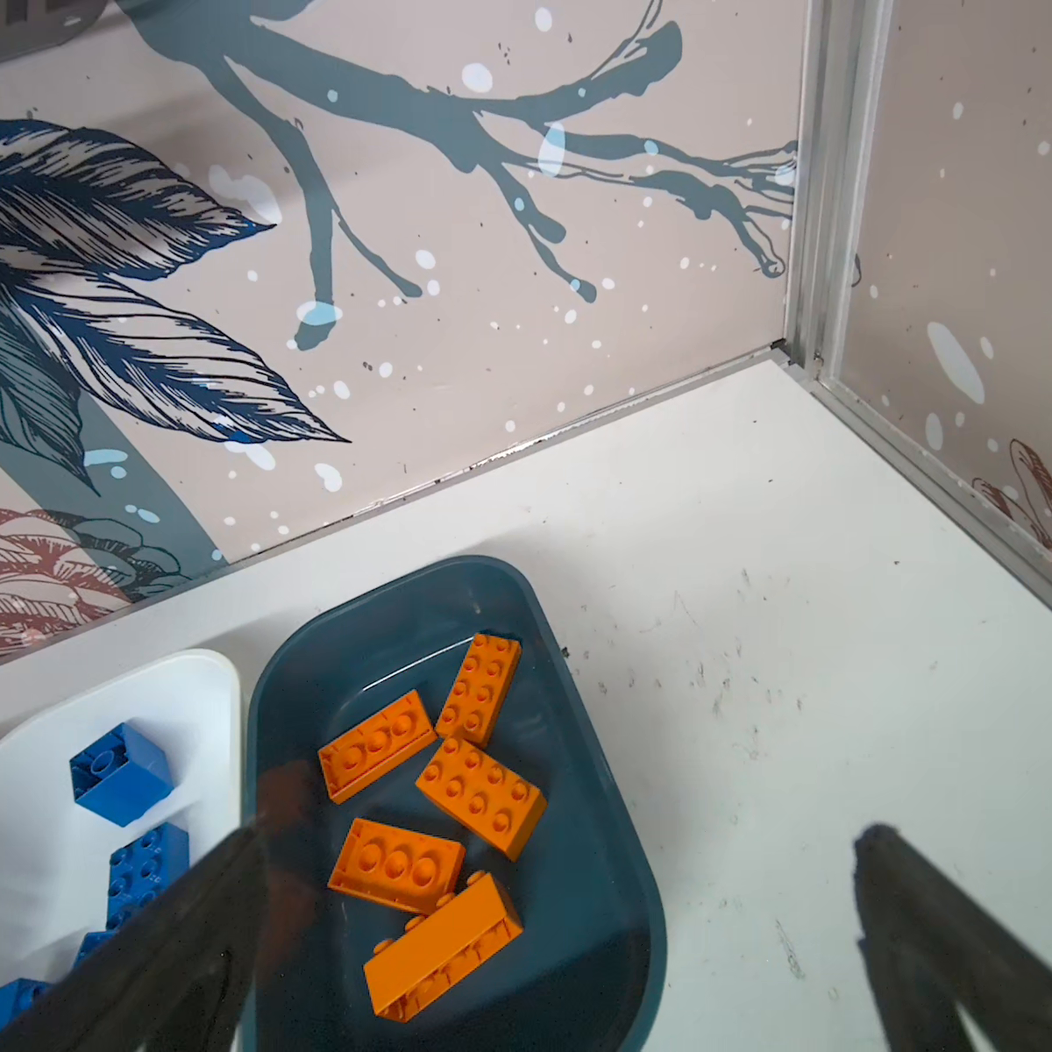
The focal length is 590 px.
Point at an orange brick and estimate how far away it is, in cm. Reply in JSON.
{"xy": [491, 801], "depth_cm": 30.4}
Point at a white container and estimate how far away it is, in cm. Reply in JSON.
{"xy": [6, 904], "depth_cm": 31.8}
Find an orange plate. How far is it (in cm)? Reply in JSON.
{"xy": [392, 735], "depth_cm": 34.8}
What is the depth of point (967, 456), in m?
0.446
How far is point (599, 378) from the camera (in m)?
0.542
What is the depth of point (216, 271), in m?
0.402
